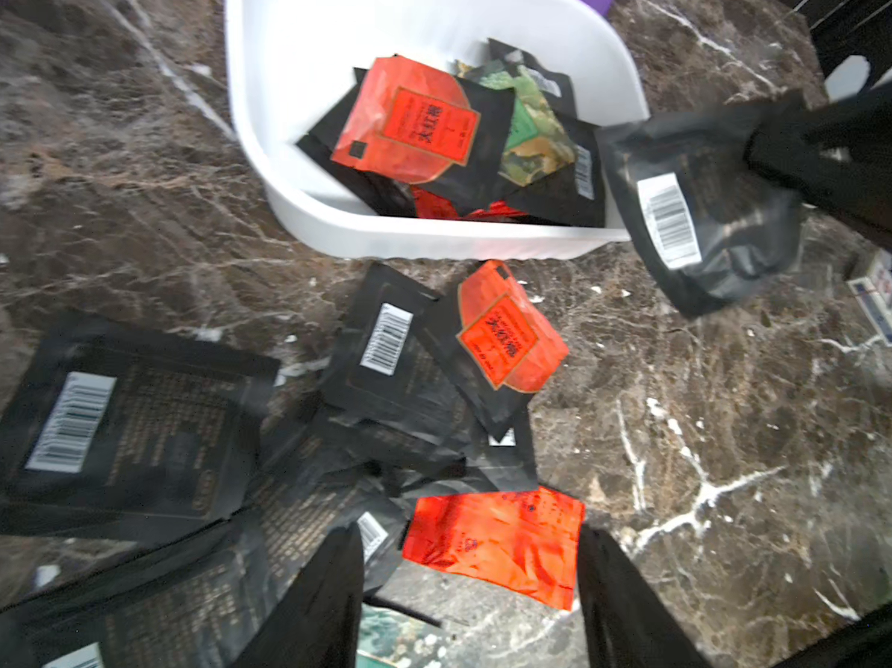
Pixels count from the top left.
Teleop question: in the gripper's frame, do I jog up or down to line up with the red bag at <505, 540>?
Down
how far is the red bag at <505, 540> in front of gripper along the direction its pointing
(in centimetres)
Around 7.8 centimetres
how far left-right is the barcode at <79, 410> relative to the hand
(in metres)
Left by 0.161 metres
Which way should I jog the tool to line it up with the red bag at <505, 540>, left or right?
Right
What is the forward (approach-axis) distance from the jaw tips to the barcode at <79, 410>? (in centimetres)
Around 6.8 centimetres
